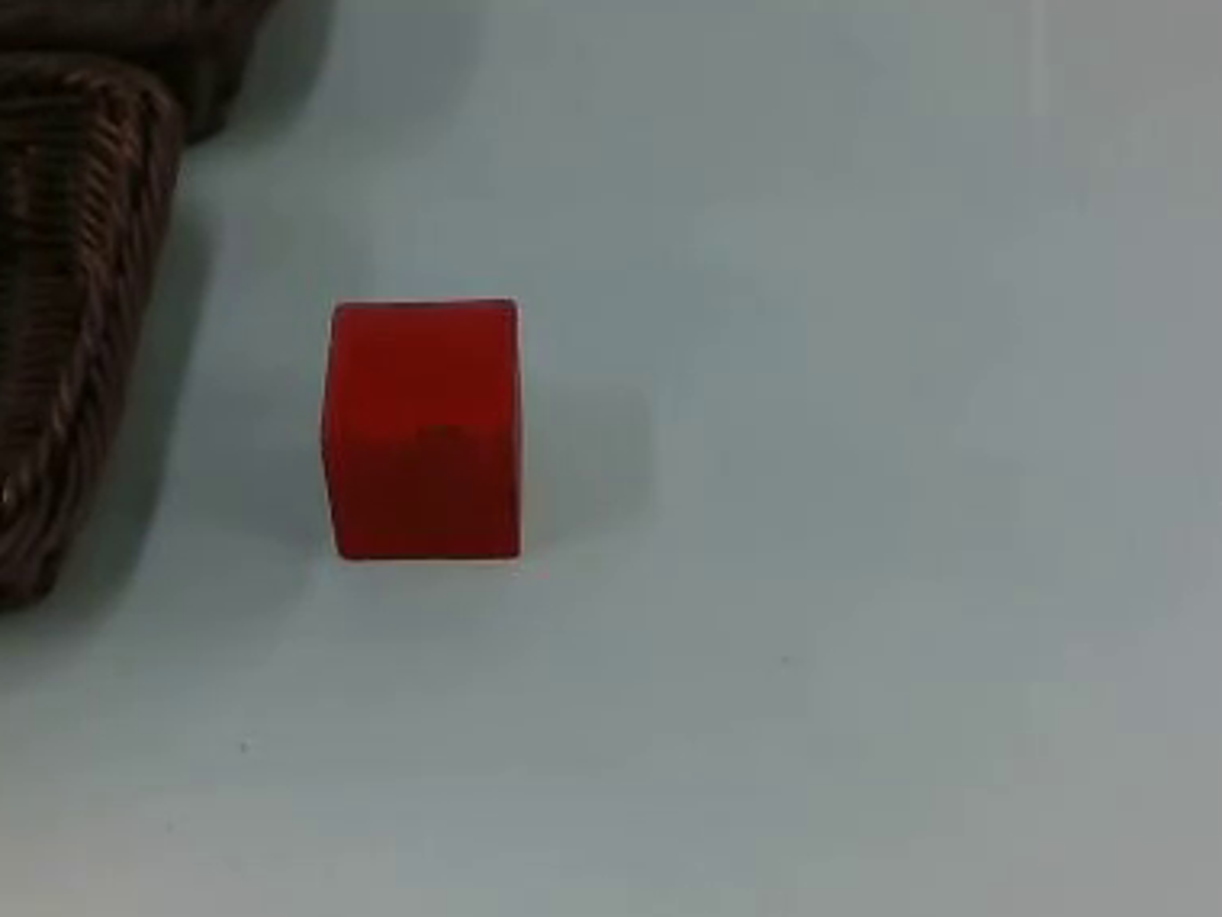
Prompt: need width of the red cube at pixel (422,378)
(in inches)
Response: I'd estimate 1.9 in.

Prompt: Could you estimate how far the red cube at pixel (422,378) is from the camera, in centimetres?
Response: Roughly 49.3 cm from the viewpoint.

